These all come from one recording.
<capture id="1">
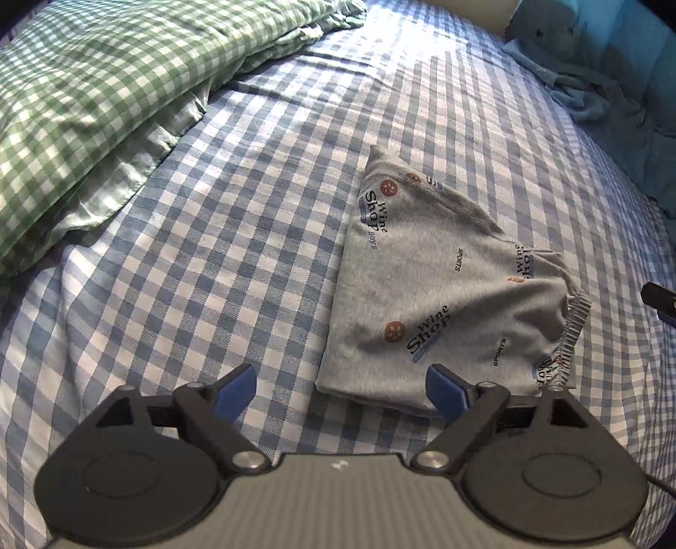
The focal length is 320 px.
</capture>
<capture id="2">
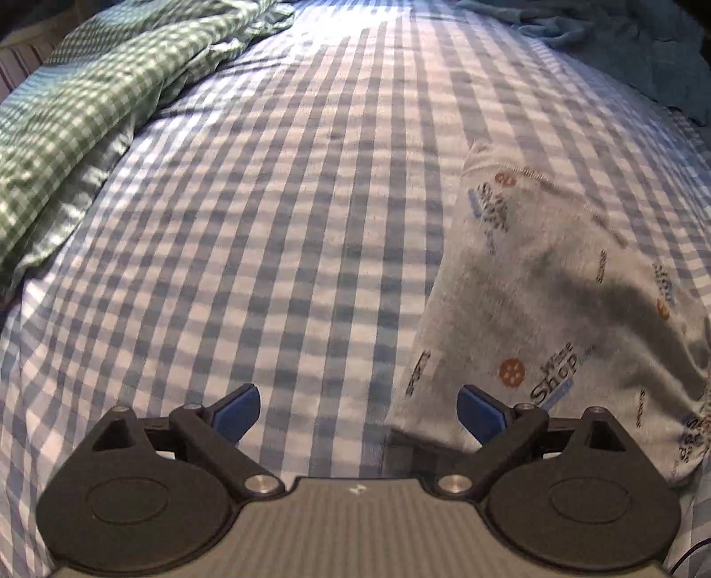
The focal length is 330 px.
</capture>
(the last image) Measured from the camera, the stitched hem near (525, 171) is 22.3 cm away.
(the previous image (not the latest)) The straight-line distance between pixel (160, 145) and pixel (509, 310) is 39.1 cm.
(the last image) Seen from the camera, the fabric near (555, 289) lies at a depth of 18.9 cm.
